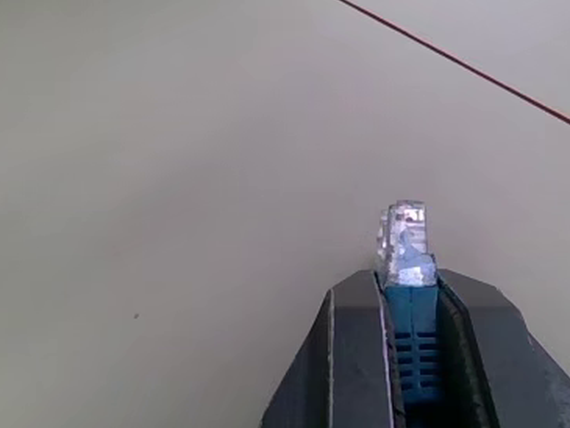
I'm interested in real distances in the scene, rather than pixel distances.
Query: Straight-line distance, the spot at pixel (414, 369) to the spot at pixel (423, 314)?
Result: Roughly 0.8 centimetres.
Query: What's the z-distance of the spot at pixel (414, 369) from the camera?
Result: Roughly 7.9 centimetres.
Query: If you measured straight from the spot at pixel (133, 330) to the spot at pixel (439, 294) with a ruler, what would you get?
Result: Roughly 5.2 centimetres.
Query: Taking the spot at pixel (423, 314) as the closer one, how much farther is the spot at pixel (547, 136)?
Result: Roughly 4.6 centimetres.
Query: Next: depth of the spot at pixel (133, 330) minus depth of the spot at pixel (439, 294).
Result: Roughly 2.0 centimetres.
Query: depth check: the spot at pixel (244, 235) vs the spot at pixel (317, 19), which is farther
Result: The spot at pixel (317, 19).
